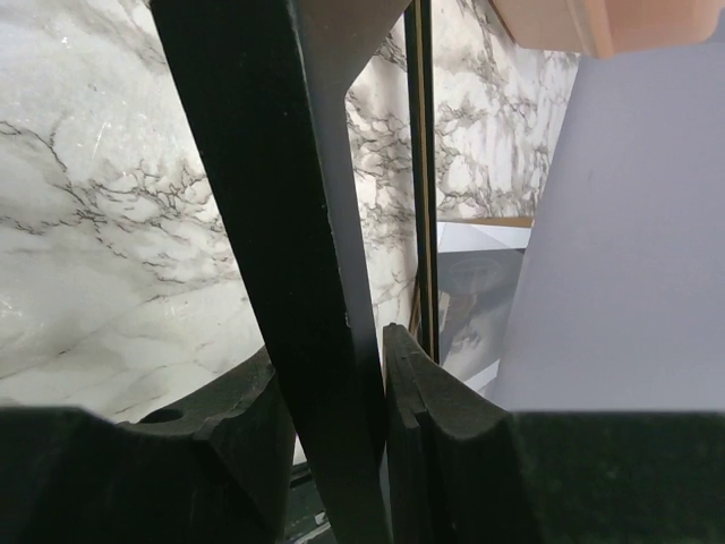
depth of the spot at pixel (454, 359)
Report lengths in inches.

26.5 inches

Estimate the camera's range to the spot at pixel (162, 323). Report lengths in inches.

10.4 inches

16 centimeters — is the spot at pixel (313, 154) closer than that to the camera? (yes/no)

Yes

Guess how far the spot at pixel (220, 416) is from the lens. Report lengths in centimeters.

7.2 centimeters

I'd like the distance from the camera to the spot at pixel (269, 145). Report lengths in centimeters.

7.1 centimeters

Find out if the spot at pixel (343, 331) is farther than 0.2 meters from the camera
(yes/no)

No

